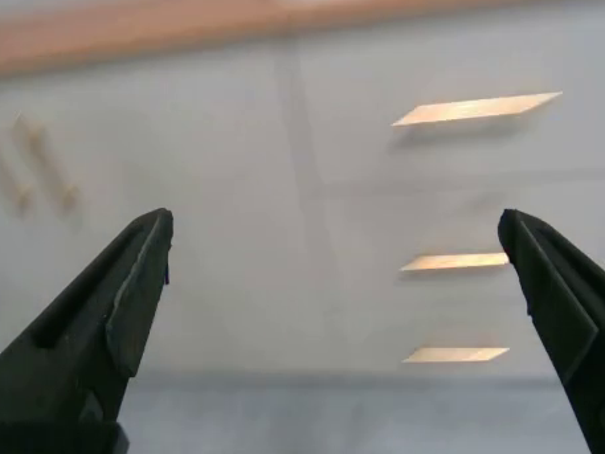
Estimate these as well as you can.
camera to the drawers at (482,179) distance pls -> The drawers at (482,179) sits about 57.4 cm away.
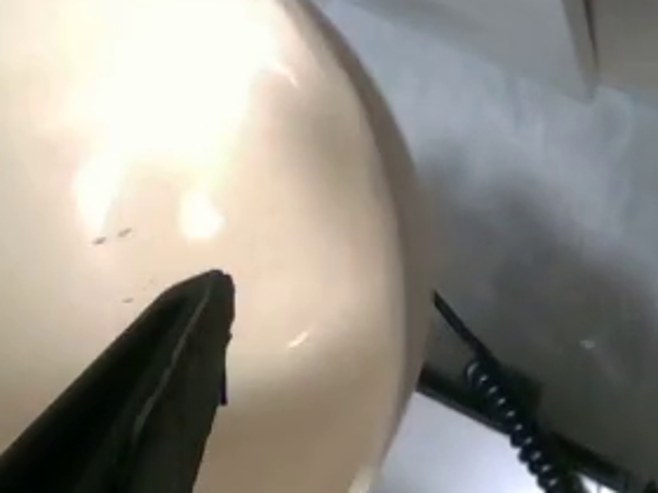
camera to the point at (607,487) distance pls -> The point at (607,487) sits about 39.1 cm away.
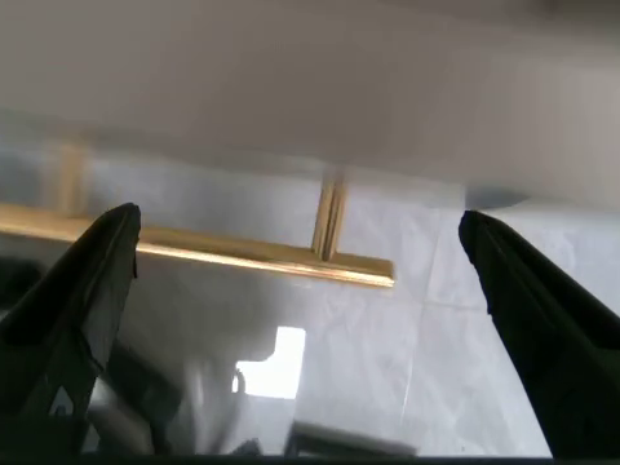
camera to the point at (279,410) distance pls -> The point at (279,410) sits about 61.1 cm away.
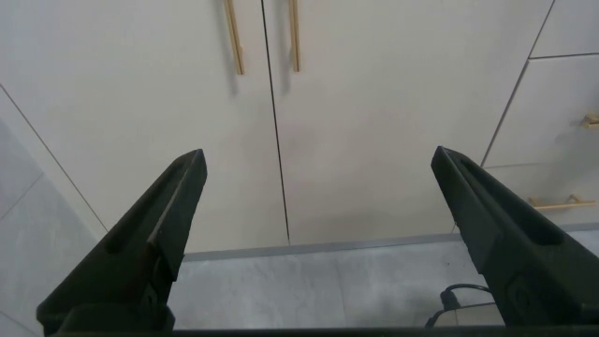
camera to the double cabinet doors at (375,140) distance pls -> The double cabinet doors at (375,140) sits about 56.8 cm away.
